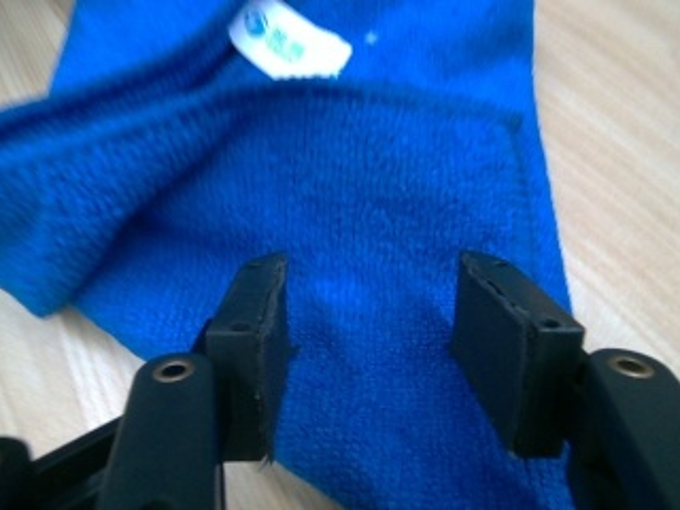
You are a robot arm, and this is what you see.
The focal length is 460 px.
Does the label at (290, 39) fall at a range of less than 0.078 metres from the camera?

No

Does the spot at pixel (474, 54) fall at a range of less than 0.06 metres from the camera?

No

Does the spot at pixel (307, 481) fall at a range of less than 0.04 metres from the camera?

No

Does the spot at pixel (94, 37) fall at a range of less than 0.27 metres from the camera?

Yes

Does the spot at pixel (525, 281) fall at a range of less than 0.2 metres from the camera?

Yes

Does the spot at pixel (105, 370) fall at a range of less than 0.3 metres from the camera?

Yes

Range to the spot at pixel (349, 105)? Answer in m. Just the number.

0.123

